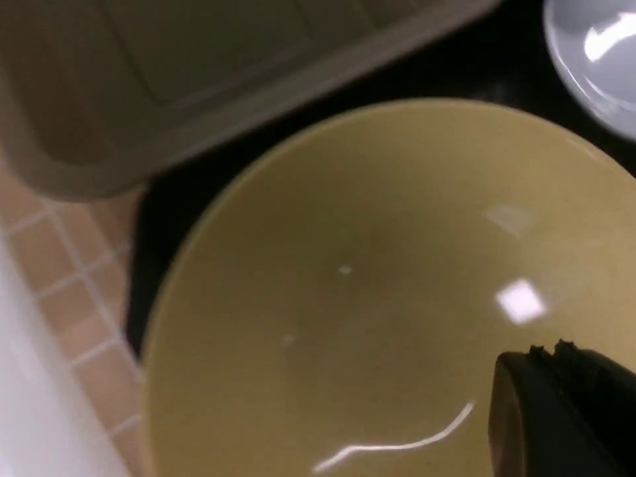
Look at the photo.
Q: Distance of point [432, 295] from the lens?
A: 59.3 cm
B: 30.4 cm
C: 115.6 cm
A: B
Q: So how far away from us is point [93, 417] in this picture?
A: 63.2 cm
B: 137.9 cm
C: 28.9 cm
A: C
Q: Compare the depth of point [58, 406] and point [578, 111]. Which is farther?
A: point [58, 406]
B: point [578, 111]
A: B
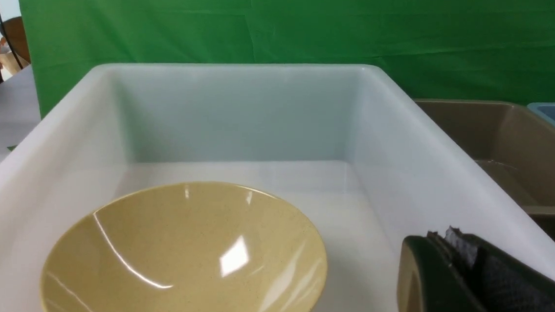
Q: Distance of point [518, 271] from the lens?
A: 9.7 cm
B: 5.7 cm
A: A
Q: So how far away from us is point [330, 278] in this picture?
A: 46.2 cm
B: 21.4 cm
A: A
Q: Compare the depth of point [330, 283] and point [60, 306]. Which is farther?
A: point [60, 306]
B: point [330, 283]
A: B
